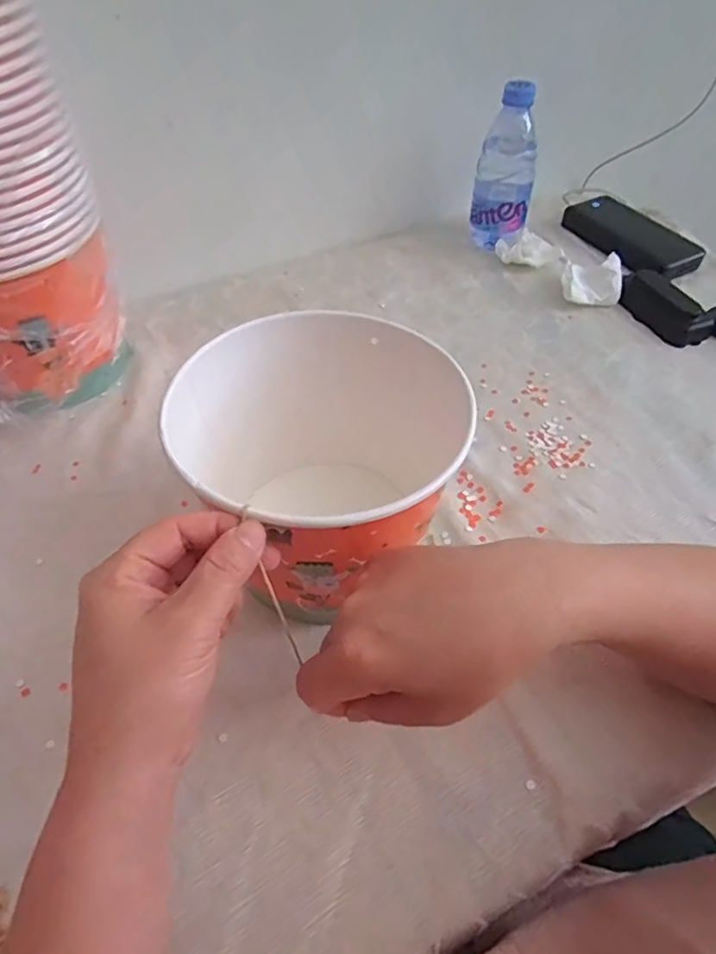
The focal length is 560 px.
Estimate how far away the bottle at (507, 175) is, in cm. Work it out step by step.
Edge pixels: (521, 80), (492, 250)
Actual size ≈ 19.0 cm
Apparent size = sqrt((521 - 492)^2 + (250 - 80)^2) = 172 px
Depth = focal length * actual size / apparent size = 560 * 19.0 / 172 = 61.9 cm
